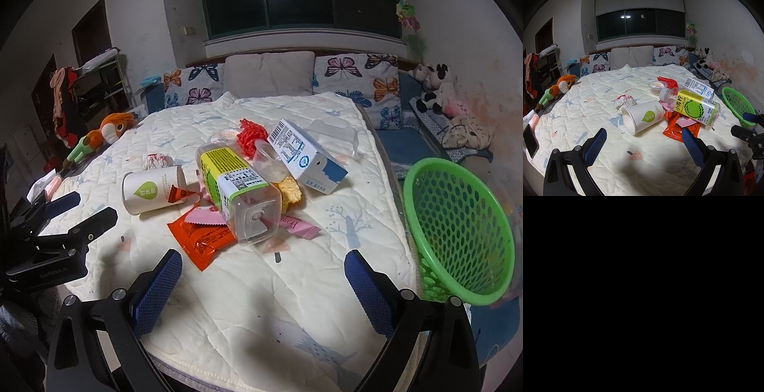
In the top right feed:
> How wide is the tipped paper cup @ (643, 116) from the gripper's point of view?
55 millimeters
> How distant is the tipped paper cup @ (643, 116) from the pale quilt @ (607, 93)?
244 millimeters
